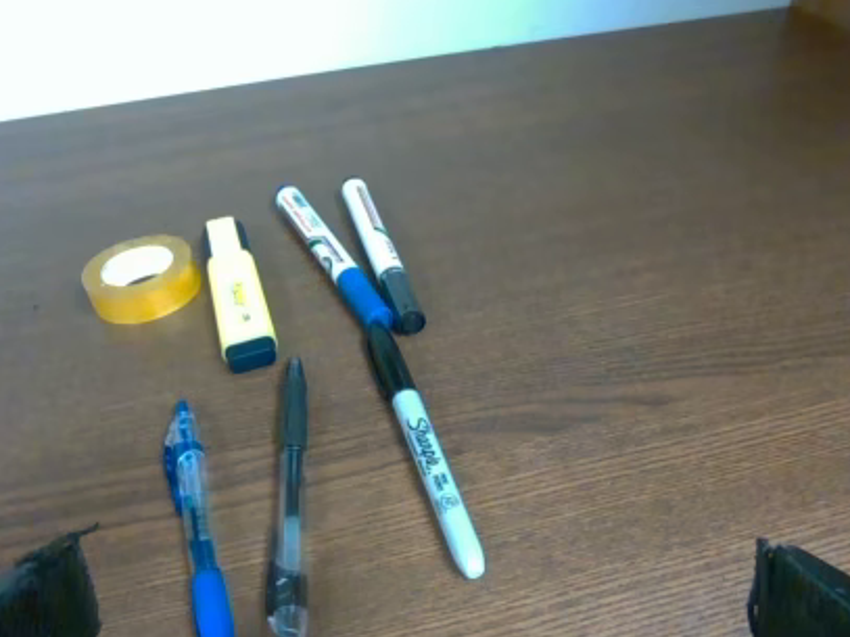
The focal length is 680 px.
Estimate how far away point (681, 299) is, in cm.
35.0
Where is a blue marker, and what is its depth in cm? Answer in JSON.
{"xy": [362, 299], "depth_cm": 33.9}
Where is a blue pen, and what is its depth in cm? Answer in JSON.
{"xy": [186, 458], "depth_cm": 27.7}
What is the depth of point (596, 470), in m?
0.274
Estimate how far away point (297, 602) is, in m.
0.232
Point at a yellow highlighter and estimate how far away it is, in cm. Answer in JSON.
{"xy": [247, 333], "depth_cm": 32.2}
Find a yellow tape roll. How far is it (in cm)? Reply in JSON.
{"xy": [138, 278], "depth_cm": 36.0}
